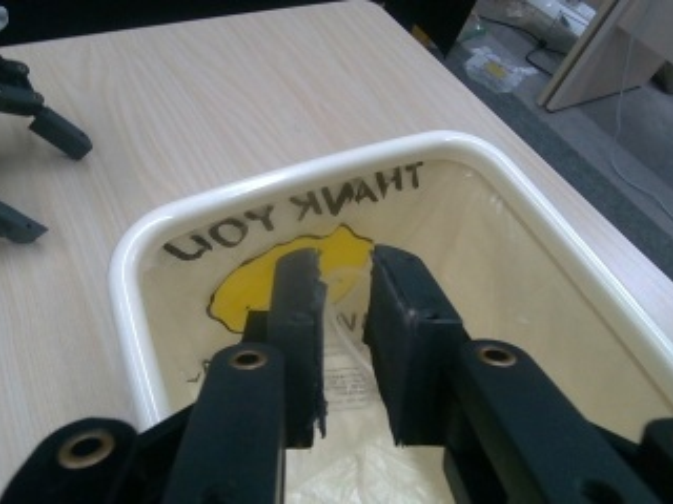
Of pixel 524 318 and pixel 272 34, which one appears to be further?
pixel 272 34

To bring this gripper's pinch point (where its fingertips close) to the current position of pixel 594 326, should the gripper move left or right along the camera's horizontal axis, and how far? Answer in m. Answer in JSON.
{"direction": "right", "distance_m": 0.092}

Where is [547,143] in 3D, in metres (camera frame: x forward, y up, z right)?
(1.548, 0.355, 0.688)

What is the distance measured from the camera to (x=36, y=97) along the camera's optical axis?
29.7cm

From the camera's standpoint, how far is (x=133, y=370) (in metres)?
0.118

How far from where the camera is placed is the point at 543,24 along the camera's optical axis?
194.4cm

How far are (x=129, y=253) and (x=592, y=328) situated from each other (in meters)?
0.162

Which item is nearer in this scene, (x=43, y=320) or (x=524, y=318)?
(x=524, y=318)

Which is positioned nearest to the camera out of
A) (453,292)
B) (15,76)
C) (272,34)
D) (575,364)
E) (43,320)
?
(575,364)

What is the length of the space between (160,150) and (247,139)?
70 mm

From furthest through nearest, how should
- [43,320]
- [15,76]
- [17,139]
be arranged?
1. [17,139]
2. [15,76]
3. [43,320]

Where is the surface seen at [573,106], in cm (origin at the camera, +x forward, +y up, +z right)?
(170.0, 52.4, 84.4)

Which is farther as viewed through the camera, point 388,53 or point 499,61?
point 499,61

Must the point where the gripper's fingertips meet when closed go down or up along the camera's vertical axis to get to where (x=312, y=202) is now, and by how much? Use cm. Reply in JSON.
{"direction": "up", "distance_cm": 2.8}

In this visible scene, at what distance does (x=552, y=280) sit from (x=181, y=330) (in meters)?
0.155

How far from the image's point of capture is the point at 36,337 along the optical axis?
25.4 centimetres

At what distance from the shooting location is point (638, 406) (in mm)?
162

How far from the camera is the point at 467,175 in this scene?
0.651ft

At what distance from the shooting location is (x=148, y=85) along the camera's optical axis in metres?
0.391

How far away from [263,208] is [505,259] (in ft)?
0.338

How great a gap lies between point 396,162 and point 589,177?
5.002ft

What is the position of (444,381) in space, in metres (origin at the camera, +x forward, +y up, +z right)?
(0.080, -0.022, 0.018)

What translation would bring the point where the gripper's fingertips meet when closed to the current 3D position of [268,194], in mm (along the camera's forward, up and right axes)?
(53, 30, -25)

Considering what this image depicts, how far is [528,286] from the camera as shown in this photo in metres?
0.190

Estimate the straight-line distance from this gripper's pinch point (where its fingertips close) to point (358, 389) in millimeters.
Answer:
173

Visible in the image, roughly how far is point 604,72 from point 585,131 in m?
0.206

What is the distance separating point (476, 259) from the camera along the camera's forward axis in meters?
0.212
